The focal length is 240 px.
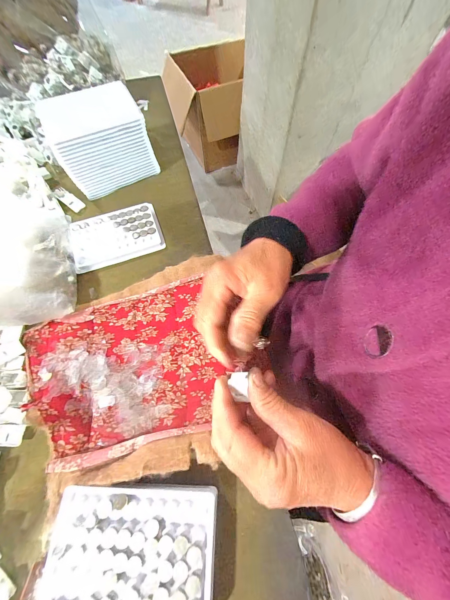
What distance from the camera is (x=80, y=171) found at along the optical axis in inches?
14.13

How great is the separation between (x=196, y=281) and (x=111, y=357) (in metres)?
0.14

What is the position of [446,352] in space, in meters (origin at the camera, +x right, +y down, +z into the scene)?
(0.143, 0.034, 0.157)

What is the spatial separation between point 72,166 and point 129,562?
17.85 inches

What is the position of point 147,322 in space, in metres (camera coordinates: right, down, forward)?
(-0.097, 0.028, 0.304)

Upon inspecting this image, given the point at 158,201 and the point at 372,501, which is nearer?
the point at 372,501

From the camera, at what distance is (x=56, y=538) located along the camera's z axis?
201mm

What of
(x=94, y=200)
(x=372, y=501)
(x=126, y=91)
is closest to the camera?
(x=372, y=501)

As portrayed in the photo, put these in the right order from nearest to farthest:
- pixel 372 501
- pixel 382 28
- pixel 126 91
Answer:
pixel 372 501 → pixel 126 91 → pixel 382 28

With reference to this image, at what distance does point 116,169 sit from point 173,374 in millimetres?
331

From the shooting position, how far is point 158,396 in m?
0.27

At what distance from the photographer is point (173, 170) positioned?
0.43 metres

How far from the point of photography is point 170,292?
1.039 ft

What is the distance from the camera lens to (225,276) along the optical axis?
0.708ft

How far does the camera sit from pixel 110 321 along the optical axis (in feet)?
0.99

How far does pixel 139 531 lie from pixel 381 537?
0.605ft

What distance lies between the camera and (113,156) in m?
0.36

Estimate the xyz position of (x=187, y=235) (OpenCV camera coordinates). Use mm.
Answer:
(-58, -98, 370)

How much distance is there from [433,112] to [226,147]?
4.984ft

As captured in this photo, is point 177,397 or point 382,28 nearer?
point 177,397

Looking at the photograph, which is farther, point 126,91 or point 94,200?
point 94,200

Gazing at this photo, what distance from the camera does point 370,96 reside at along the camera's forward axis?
88.9 centimetres

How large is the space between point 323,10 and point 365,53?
216 mm
